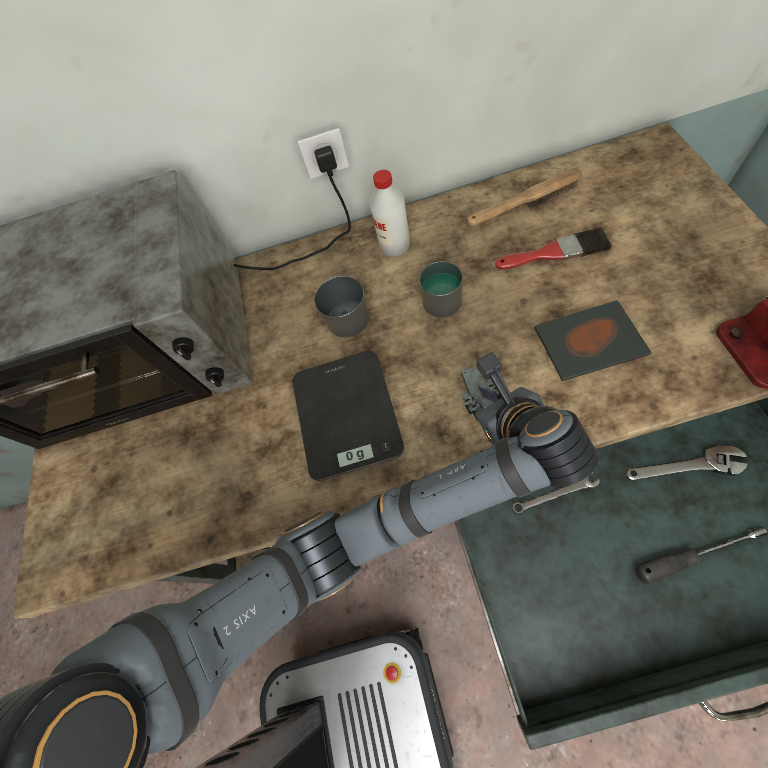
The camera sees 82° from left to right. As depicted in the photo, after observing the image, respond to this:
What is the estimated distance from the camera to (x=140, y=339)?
0.66 meters

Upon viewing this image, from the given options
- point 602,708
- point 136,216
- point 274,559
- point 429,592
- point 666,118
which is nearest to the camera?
point 274,559

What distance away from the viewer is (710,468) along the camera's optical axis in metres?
0.80

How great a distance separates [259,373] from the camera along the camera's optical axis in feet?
2.86

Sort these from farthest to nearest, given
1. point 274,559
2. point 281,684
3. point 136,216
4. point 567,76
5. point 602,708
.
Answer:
point 281,684 > point 567,76 > point 136,216 > point 602,708 > point 274,559

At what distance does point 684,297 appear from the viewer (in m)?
0.80

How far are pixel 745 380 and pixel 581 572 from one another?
0.42 meters

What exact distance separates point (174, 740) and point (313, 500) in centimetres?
41.1

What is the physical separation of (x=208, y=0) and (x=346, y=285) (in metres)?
0.46

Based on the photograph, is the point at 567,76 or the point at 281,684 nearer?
the point at 567,76

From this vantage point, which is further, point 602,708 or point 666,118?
point 666,118

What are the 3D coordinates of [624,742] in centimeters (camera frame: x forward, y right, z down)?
(122.4, 67.2, 100.2)

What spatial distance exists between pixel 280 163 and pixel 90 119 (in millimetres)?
309

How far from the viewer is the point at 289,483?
2.501 ft

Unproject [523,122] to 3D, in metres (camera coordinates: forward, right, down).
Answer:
(0.911, 0.290, -0.544)

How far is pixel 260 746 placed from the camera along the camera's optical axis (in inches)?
32.19

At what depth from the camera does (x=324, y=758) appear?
1084mm

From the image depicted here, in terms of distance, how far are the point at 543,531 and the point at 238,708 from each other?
123.7 cm

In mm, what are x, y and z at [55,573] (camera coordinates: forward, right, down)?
(758, -568, 328)

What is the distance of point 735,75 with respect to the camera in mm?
942

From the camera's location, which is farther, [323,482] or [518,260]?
[518,260]

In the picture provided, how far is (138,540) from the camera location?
760 mm

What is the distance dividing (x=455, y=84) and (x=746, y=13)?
0.58 m
